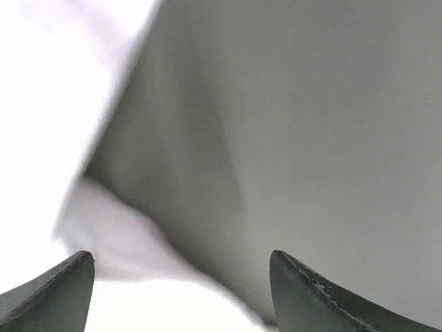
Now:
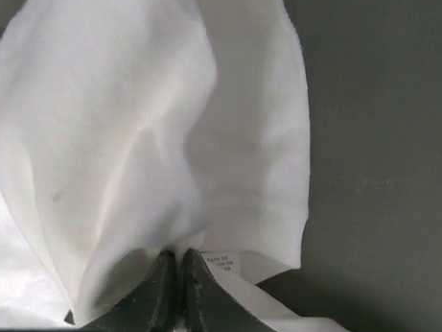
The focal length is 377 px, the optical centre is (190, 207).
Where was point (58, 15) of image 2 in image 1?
out of view
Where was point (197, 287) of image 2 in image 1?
on the gripper
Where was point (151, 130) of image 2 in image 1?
out of view
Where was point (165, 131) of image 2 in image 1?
out of view
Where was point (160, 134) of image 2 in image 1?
out of view
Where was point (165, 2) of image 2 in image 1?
out of view
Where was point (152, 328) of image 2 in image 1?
on the gripper
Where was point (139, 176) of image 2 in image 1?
out of view
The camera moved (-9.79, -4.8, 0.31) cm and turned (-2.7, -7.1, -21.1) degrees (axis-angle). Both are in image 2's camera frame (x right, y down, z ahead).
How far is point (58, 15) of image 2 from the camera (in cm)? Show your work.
Same point in image 1: out of view, so can't triangulate
Depth by eye ≈ 12.3 cm
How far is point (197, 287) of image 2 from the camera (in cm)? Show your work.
Same point in image 1: it moves with the camera, so can't triangulate
Depth by eye ≈ 10.4 cm
